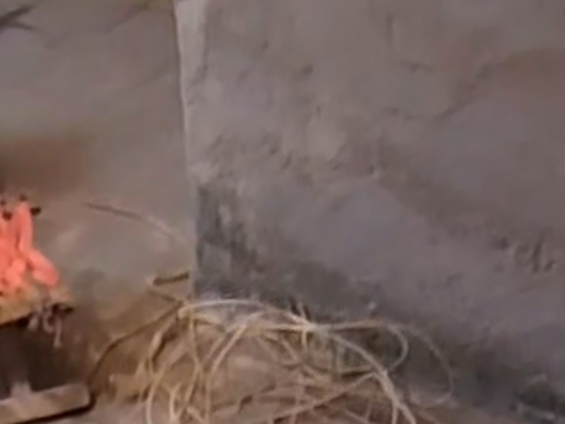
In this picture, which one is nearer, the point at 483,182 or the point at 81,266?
the point at 483,182

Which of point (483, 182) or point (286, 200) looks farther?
point (286, 200)

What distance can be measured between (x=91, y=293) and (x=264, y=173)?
1.132ft

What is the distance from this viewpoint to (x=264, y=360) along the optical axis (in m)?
1.423

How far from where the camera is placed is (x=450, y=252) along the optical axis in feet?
4.109

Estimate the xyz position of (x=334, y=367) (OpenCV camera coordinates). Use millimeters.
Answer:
(63, 191, 1399)

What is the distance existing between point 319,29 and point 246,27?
0.086m

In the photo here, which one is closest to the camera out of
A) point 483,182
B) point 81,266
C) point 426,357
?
point 483,182

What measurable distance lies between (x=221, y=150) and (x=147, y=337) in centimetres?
27.9

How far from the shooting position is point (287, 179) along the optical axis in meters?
1.324

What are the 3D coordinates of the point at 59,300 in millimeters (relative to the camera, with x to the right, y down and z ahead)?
(-245, 97, 1254)

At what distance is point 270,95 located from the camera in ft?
4.182

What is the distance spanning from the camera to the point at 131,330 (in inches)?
58.40

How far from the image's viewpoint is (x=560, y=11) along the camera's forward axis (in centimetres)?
105.6

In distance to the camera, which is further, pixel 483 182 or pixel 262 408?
pixel 262 408

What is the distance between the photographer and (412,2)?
1128mm

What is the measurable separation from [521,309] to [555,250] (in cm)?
9.5

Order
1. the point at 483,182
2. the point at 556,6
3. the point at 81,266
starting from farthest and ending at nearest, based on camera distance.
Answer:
1. the point at 81,266
2. the point at 483,182
3. the point at 556,6

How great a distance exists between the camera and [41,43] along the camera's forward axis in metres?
2.218

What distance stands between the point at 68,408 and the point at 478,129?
1.868ft

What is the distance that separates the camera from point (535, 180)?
3.792ft

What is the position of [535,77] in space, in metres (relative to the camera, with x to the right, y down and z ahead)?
(0.242, -0.128, 1.102)

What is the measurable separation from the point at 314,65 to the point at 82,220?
1.847 ft
